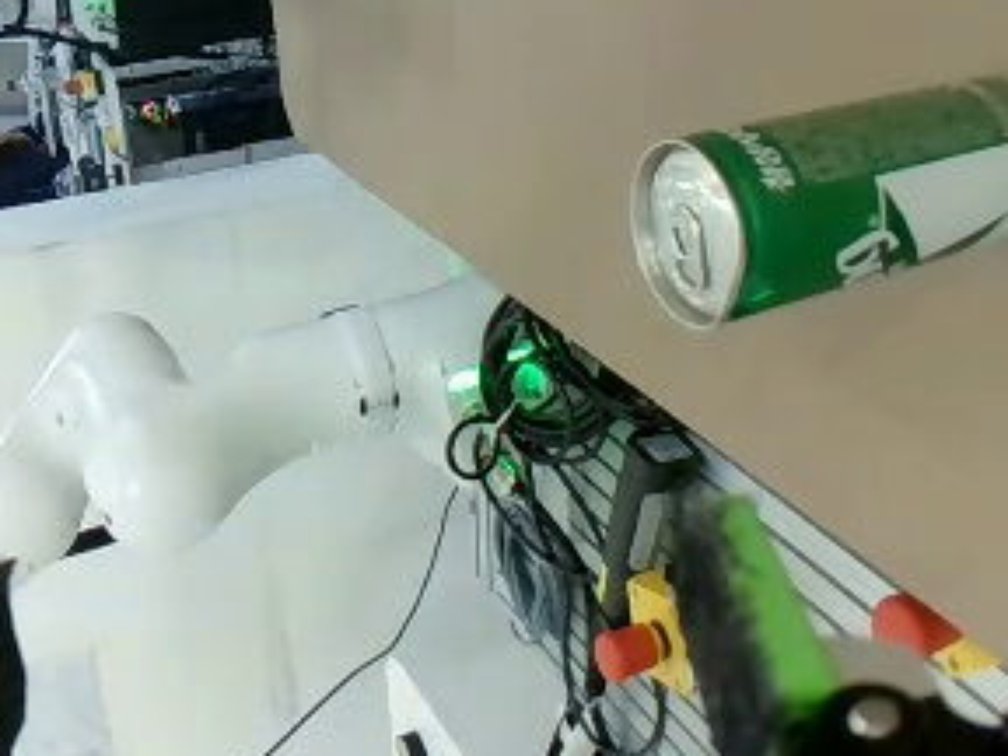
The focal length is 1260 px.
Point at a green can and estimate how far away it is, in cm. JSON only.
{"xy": [848, 197], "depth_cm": 32.0}
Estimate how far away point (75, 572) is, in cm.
211.5
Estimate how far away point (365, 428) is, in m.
1.038
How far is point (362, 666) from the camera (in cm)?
232.0
